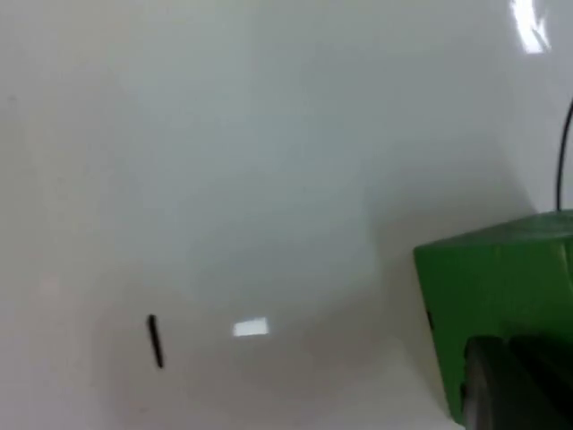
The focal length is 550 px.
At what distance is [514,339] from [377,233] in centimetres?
5.4

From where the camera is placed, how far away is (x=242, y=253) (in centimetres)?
14.6

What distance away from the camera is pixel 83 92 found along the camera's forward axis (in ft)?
0.446

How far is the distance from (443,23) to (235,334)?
0.117 metres

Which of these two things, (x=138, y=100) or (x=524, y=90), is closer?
(x=138, y=100)

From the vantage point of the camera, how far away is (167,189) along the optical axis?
0.461ft

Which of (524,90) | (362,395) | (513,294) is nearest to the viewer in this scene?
(513,294)

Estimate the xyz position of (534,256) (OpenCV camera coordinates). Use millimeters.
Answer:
(51, 7, 116)

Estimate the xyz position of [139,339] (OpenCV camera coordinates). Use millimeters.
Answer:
(-37, 28, 134)

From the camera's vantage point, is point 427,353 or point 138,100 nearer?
point 138,100

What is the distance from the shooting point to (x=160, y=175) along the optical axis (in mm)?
140

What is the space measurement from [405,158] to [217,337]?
77 millimetres

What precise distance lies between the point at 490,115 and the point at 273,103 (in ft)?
0.244

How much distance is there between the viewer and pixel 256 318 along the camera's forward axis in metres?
0.145

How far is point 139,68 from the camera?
5.57 inches

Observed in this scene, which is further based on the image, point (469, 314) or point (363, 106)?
point (363, 106)

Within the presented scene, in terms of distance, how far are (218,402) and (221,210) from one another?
0.161ft

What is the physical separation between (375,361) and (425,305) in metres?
0.022

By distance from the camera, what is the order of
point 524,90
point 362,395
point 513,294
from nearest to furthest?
point 513,294 < point 362,395 < point 524,90

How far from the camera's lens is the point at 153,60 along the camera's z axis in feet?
0.469

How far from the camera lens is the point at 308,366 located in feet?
0.488

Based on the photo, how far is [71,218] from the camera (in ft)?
0.432

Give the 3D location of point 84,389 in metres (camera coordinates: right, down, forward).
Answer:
(-0.048, 0.038, 0.129)
